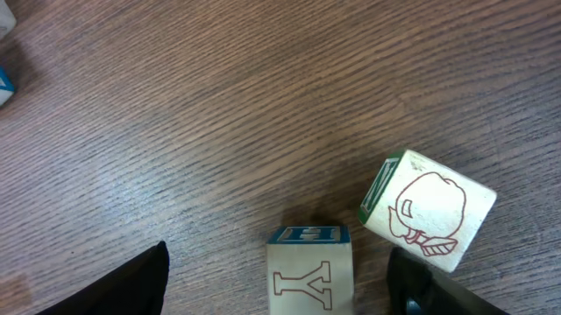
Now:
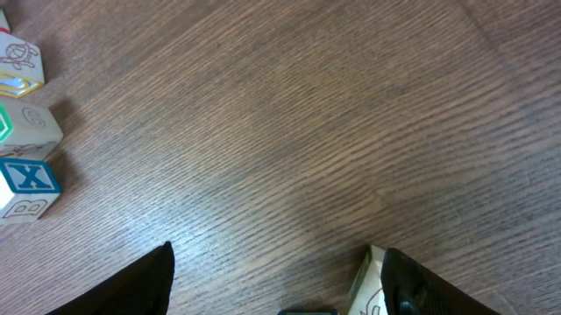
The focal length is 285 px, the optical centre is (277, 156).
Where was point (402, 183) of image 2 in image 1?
[430, 87]
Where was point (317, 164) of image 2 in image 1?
[335, 63]
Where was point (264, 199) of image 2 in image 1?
[269, 102]
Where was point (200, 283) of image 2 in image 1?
[188, 196]
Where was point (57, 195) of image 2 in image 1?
[9, 95]
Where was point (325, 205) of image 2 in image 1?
[341, 109]
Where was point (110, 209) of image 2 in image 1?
[79, 113]
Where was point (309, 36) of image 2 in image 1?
out of view
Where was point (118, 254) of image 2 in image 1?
[88, 165]
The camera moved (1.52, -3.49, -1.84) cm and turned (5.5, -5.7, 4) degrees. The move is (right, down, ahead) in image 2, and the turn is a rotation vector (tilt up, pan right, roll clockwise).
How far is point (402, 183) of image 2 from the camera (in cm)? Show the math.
In image 1: (430, 87)
Lens distortion: small
Corrected for the turn = (430, 87) rotated by (-5.5, 5.7, -4) degrees = (460, 100)
Shift in y = 100 - 183 = -83 px
Pixels from centre = 100 - 156 = -56 px
Depth = (focal length · move down - pixels from centre · move ahead) / shift = (285 · (-3.49) - (-56) · (-1.84)) / (-83) = (-994.65 - 103.04) / (-83) = -1097.69 / (-83) = 13.2 cm
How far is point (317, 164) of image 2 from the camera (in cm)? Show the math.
In image 1: (335, 63)
Lens distortion: small
Corrected for the turn = (335, 63) rotated by (-5.5, 5.7, -4) degrees = (357, 86)
Shift in y = 86 - 164 = -78 px
Pixels from centre = 86 - 156 = -70 px
Depth = (focal length · move down - pixels from centre · move ahead) / shift = (285 · (-3.49) - (-70) · (-1.84)) / (-78) = (-994.65 - 128.8) / (-78) = -1123.45 / (-78) = 14.4 cm
